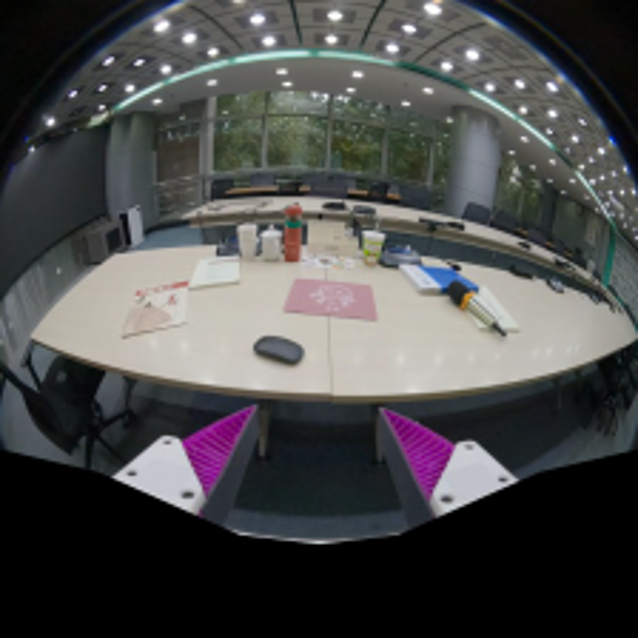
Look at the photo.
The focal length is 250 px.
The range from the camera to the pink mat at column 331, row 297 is 0.8m.
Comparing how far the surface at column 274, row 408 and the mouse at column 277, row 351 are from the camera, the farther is the surface at column 274, row 408.
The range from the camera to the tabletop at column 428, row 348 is 0.6m.
